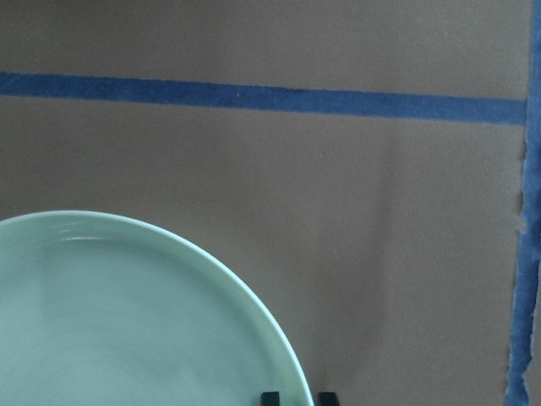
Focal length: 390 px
What's the depth of point (189, 21) in this frame?
(A) 16 cm
(B) 37 cm
(C) 24 cm
(D) 55 cm

(A) 16 cm

how far apart point (69, 74) and point (194, 348)
(A) 37 cm
(B) 18 cm
(C) 26 cm
(D) 12 cm

(D) 12 cm

Estimate the camera's range to point (257, 127).
(A) 16 cm
(B) 8 cm

(A) 16 cm

What depth would a depth sensor at the camera report for point (249, 121)?
(A) 16 cm
(B) 67 cm
(C) 33 cm
(D) 8 cm

(A) 16 cm

Estimate the camera's range to point (221, 293).
(A) 15 cm
(B) 10 cm

(A) 15 cm

What depth does the camera see point (69, 74) at?
(A) 149 cm
(B) 34 cm
(C) 72 cm
(D) 16 cm

(D) 16 cm

